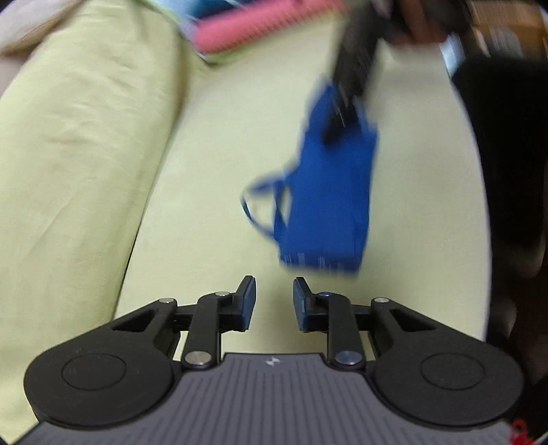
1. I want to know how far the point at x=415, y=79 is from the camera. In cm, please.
25.3 cm or so.
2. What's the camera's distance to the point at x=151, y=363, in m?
Close to 0.055 m.
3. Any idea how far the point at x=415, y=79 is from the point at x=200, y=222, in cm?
Close to 36.5 cm.
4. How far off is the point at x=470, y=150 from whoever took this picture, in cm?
Estimated at 19.4 cm.
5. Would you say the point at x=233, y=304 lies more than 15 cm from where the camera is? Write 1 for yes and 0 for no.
0
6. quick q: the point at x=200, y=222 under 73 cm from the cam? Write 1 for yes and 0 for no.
1
